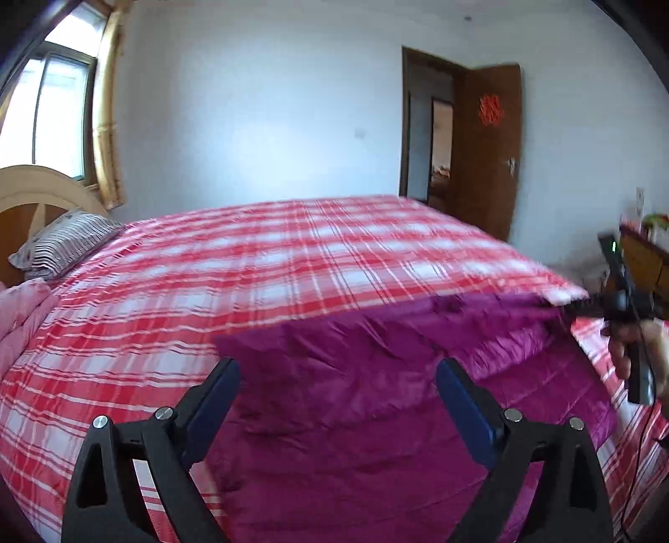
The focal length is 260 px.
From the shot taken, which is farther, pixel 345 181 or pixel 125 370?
pixel 345 181

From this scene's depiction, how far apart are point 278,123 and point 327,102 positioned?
0.453m

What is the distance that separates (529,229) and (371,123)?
1.717 m

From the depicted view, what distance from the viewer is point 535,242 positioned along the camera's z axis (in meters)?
1.746

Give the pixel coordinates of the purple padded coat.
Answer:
(377, 397)

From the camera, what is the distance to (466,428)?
7.4 centimetres

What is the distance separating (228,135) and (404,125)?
1.590m

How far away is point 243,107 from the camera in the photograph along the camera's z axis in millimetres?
1607

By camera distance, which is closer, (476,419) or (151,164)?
(476,419)

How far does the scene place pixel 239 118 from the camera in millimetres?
1644

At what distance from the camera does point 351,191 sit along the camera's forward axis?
7.325 feet

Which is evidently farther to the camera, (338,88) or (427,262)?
(338,88)

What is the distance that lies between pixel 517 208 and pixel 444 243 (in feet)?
6.168

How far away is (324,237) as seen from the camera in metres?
0.734

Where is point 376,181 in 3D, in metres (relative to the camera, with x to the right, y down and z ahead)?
(0.365, -0.995, 2.245)

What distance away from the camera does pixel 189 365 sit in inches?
11.74

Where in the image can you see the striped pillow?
[63,245]

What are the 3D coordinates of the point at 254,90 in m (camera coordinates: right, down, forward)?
(-0.668, -1.608, 1.551)

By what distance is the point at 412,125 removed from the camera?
3468 mm
